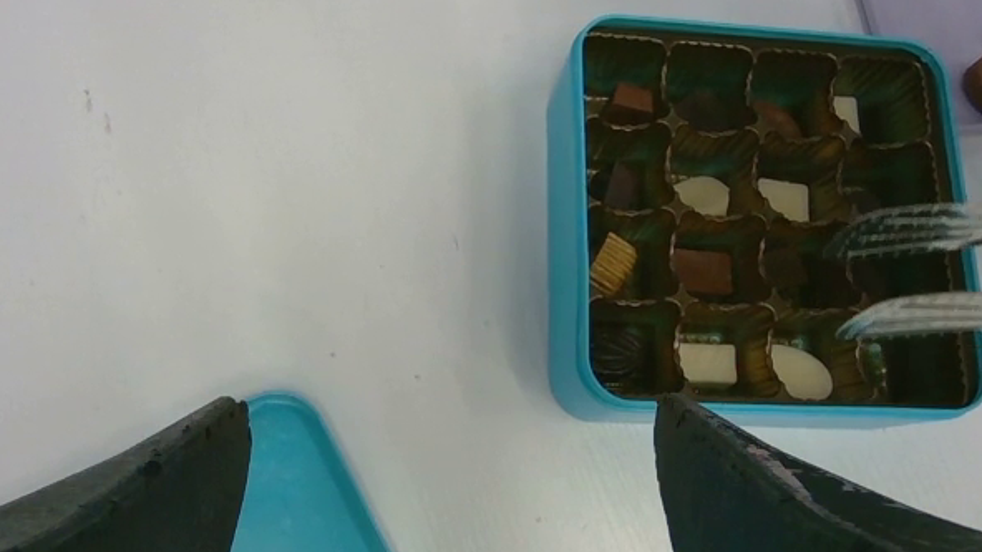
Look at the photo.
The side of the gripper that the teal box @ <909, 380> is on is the right.
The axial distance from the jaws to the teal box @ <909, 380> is 10.3 centimeters.
